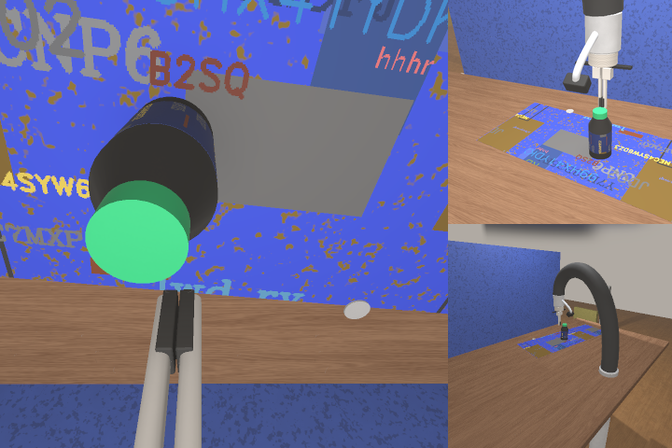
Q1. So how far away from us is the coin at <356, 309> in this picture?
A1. 260 mm

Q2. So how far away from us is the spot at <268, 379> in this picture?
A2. 314 mm

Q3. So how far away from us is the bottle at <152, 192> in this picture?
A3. 84 mm

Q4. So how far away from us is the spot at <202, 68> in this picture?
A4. 159 mm

